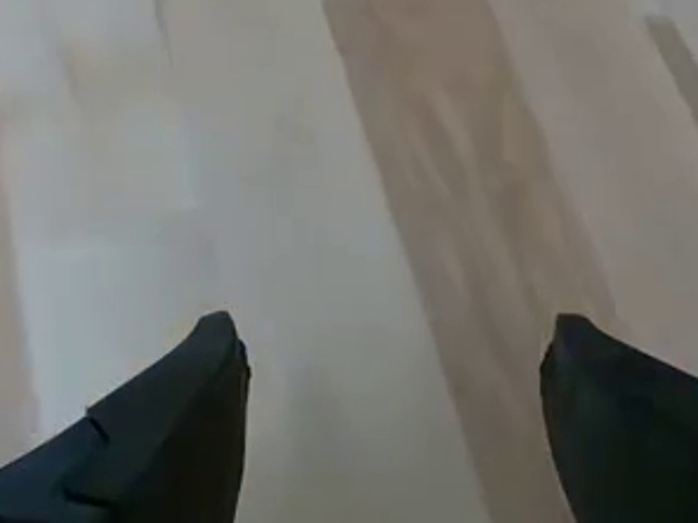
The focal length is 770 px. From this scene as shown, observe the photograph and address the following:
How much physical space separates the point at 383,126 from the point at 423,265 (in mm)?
38

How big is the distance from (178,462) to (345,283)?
109 millimetres

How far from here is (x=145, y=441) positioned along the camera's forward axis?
0.069 meters

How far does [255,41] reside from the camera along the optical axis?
19.7cm

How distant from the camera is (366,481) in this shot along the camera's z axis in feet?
0.540

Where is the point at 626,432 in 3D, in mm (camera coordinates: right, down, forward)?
(29, 18, 83)

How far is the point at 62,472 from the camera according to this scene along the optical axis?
63mm

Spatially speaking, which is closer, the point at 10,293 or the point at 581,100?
the point at 10,293

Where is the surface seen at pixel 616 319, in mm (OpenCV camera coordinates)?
(64, 14, 186)

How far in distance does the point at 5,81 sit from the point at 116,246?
52mm

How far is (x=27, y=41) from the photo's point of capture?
0.187m

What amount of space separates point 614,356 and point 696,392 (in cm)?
1.1

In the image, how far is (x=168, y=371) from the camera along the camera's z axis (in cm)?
8.6

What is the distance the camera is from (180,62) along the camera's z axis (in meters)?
0.191

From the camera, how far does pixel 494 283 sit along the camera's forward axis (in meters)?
0.185

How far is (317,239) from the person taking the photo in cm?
18.1

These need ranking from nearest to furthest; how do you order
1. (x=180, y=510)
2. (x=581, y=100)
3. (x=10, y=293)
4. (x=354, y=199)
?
(x=180, y=510), (x=10, y=293), (x=354, y=199), (x=581, y=100)

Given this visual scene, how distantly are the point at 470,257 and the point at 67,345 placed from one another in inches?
3.73

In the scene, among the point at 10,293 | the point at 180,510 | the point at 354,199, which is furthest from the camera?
the point at 354,199

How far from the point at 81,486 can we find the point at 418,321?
123 millimetres

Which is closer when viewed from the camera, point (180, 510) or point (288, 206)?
point (180, 510)

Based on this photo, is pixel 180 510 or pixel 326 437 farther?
pixel 326 437

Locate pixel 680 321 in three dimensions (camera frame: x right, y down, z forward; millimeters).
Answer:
(80, 14, 189)
